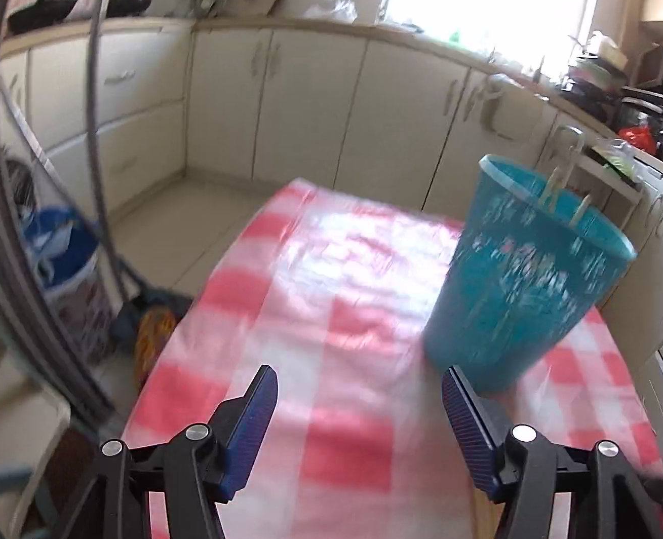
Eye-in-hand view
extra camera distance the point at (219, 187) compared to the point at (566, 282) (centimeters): 123.1
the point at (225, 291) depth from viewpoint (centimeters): 25.8
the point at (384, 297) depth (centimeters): 29.2
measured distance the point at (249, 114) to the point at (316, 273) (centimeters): 111.7
